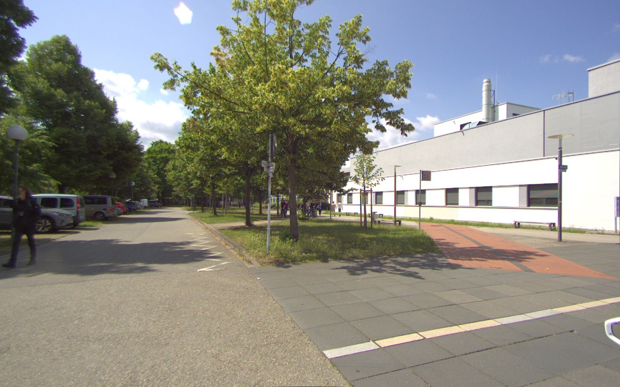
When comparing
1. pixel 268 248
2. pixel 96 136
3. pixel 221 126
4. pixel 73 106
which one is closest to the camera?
pixel 268 248

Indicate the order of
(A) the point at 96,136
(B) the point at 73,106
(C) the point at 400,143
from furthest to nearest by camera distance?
(C) the point at 400,143 > (A) the point at 96,136 > (B) the point at 73,106

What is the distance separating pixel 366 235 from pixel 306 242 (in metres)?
3.68

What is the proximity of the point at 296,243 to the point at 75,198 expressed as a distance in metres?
15.2

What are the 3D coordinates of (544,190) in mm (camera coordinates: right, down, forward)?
(15453, -351, 21158)

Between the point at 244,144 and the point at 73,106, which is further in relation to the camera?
the point at 73,106

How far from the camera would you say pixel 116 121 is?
29.0 m

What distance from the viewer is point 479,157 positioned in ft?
91.6

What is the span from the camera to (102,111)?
25.6m

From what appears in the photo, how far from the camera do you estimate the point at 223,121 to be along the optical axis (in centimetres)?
966

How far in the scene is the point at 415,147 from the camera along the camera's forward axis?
35.6 metres

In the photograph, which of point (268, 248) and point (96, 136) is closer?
point (268, 248)

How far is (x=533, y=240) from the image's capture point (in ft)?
37.1

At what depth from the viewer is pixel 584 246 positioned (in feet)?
32.9

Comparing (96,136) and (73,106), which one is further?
(96,136)

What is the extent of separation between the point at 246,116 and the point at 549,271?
778 centimetres

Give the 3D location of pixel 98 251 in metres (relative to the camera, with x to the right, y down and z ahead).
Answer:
(-5.75, 1.43, 8.54)

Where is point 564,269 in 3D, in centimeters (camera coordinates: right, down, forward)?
(529, 149, 668)

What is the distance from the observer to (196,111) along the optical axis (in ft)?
29.2

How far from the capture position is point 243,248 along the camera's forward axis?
27.2 feet

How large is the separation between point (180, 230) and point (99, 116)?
22029mm

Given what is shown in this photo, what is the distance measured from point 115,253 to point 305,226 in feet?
28.8

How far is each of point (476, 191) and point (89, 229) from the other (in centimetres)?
2648
